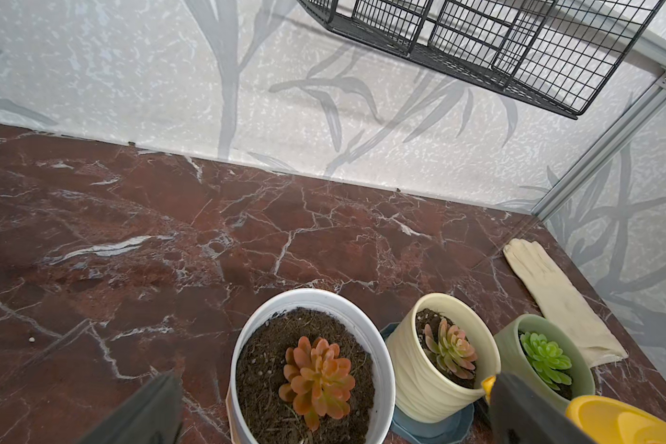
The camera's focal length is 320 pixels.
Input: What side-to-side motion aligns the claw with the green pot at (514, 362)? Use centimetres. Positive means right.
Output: 21
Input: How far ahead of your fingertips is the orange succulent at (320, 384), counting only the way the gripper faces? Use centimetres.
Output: 10
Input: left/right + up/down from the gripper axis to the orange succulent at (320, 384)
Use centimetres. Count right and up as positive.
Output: -1, -14
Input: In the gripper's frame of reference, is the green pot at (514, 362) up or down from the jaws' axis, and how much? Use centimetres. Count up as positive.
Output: -23
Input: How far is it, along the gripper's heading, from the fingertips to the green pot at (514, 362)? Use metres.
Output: 0.19
